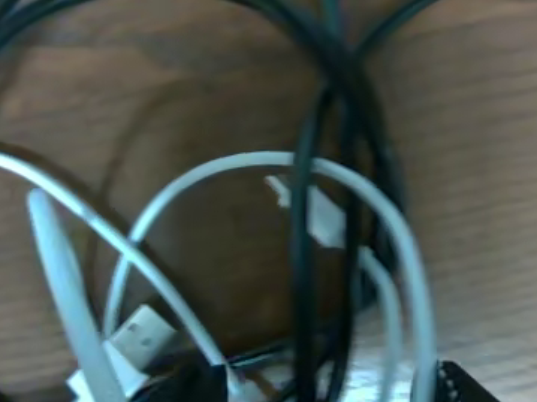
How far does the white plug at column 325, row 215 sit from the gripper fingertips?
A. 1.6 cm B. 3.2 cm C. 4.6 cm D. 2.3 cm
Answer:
C
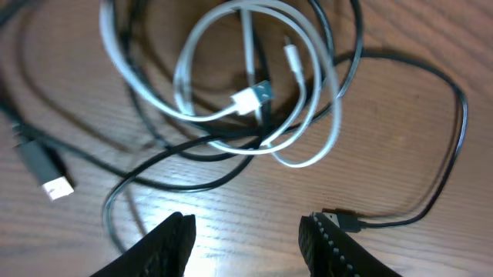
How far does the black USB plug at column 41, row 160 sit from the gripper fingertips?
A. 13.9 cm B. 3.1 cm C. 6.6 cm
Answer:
A
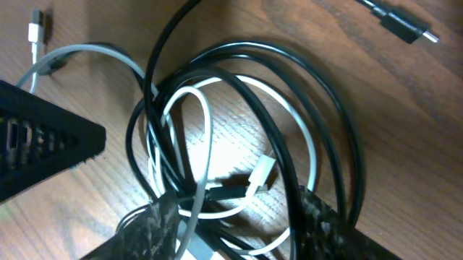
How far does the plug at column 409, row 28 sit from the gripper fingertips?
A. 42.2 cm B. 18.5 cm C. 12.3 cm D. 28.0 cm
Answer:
C
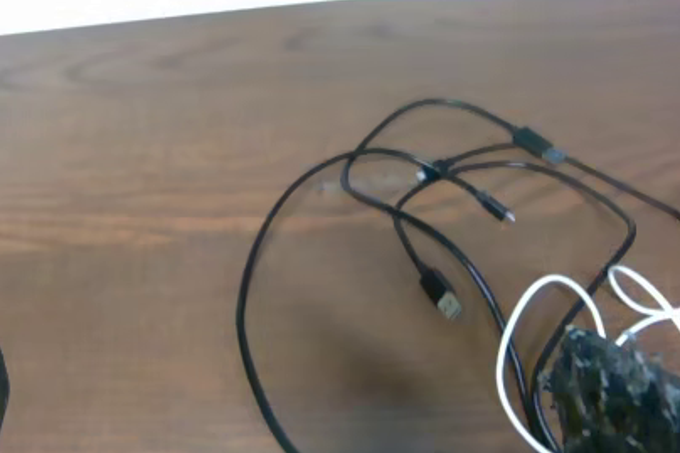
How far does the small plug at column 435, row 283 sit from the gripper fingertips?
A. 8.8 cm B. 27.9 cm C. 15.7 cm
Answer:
B
